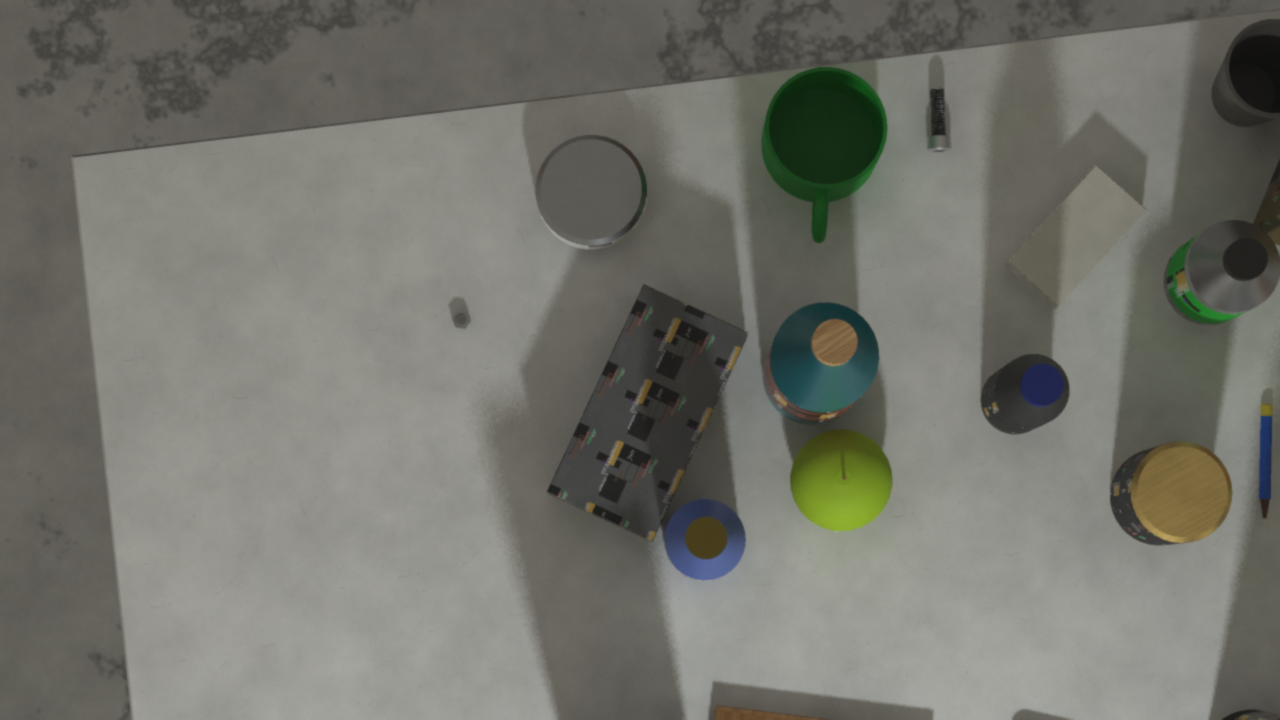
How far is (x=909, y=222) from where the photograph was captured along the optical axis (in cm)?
229.3

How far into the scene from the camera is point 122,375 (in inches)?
90.07

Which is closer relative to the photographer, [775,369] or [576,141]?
[775,369]

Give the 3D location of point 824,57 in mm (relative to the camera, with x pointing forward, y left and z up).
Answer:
(3082, -191, 313)

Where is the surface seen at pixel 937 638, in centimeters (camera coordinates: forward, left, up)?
(226.7, -22.7, -21.2)

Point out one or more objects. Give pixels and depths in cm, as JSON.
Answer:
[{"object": "bottle", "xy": [1222, 273], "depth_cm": 215.5}]

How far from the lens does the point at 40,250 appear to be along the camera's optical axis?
307.1cm

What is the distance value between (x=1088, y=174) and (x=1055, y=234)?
0.173ft

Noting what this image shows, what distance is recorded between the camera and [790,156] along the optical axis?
90.31 inches

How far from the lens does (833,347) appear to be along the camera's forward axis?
1.984 metres

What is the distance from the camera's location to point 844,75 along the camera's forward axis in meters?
2.226

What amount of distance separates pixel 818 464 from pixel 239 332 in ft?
1.503

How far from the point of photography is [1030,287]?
228.3cm

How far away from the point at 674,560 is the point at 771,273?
10.57 inches

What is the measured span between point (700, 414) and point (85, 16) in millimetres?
1141

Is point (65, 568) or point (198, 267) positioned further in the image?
point (65, 568)

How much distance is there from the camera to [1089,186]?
226.8 cm

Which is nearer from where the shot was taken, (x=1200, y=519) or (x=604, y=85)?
(x=1200, y=519)
